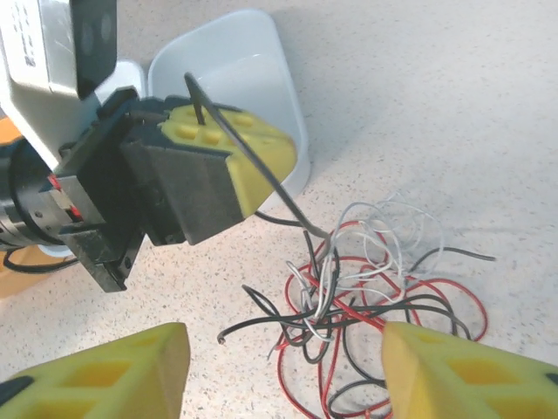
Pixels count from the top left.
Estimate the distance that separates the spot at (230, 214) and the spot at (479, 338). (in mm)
roughly 238 millimetres
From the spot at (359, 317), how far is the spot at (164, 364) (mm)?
roughly 242 millimetres
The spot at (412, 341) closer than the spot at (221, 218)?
yes
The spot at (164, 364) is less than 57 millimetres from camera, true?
no
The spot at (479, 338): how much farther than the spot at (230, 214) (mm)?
roughly 112 millimetres
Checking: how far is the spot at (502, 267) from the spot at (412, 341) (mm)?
roughly 266 millimetres
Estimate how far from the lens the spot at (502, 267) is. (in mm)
roughly 288 millimetres
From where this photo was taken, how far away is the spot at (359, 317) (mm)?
roughly 293 millimetres
